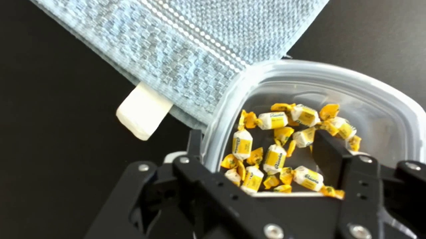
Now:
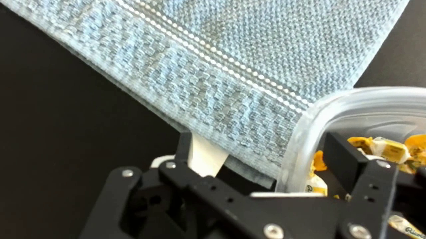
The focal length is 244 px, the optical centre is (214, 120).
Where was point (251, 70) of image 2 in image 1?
[199, 30]
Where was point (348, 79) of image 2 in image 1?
[282, 46]
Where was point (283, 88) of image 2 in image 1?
[225, 49]
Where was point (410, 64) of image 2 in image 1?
[335, 38]
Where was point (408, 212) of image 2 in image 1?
on the gripper
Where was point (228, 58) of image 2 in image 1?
[179, 16]
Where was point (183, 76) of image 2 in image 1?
[136, 29]
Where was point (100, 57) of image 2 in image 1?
[53, 2]
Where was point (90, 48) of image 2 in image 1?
out of view
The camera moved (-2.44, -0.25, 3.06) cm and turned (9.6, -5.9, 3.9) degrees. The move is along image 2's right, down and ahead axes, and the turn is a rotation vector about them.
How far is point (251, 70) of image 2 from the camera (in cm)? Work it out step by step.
Match in image 1: (199, 30)
Lens distortion: small
Without the rotation = (199, 30) rotated by (-9.6, 5.9, -3.9) degrees = (220, 75)
Parallax in x = 220 - 251 = -31 px
Pixels from centre = 220 - 214 = 6 px
Depth = (focal length * move right - pixels from centre * move ahead) / parallax = (244 * (-2.44) - 6 * 3.06) / (-31) = (-595.36 - 18.36) / (-31) = -613.72 / (-31) = 19.8 cm
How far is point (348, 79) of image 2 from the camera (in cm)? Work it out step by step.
Match in image 1: (282, 46)
Lens distortion: small
Without the rotation = (282, 46) rotated by (-9.6, 5.9, -3.9) degrees = (303, 82)
Parallax in x = 303 - 348 = -45 px
Pixels from centre = 303 - 214 = 89 px
Depth = (focal length * move right - pixels from centre * move ahead) / parallax = (244 * (-2.44) - 89 * 3.06) / (-45) = (-595.36 - 272.34) / (-45) = -867.7 / (-45) = 19.3 cm
